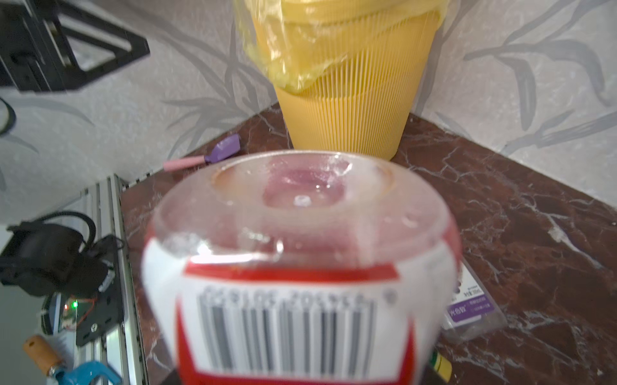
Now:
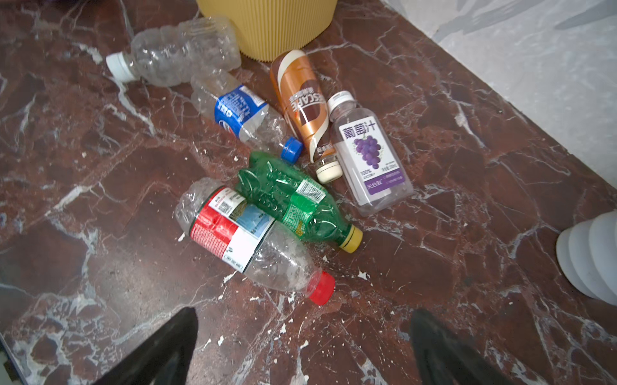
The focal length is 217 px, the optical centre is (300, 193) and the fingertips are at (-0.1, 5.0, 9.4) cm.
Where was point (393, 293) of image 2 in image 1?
out of view
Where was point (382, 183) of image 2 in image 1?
[466, 311]
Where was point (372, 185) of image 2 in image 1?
[455, 311]
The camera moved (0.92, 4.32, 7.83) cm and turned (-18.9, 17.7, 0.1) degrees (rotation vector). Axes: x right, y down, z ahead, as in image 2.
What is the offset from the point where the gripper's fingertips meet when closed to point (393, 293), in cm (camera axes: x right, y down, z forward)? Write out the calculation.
In image 1: out of view, so can't triangulate
Depth ≈ 26.7 cm
Right of the camera ≈ 11.5 cm
Down from the camera ≈ 11.5 cm
Offset = (right, down, depth) - fingertips = (11.5, 11.5, 26.7) - (-0.1, 5.0, 9.4) = (11.6, 6.5, 17.3) cm
Would the fingertips close on that exact spot? no
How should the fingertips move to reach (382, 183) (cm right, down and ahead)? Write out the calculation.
In image 1: (466, 311)
Lens distortion: small, but non-square pixels can throw off triangulation
Depth ≈ 26.3 cm
Right of the camera = (x - centre x) × depth / focal length = (382 - 300) × 26.3 / 217 = 9.9 cm
Down from the camera = (y - centre y) × depth / focal length = (183 - 193) × 26.3 / 217 = -1.2 cm
Offset = (right, down, depth) - fingertips = (9.9, -1.2, 26.3) - (-0.1, 5.0, 9.4) = (10.0, -6.2, 16.9) cm
Would the fingertips close on that exact spot? no
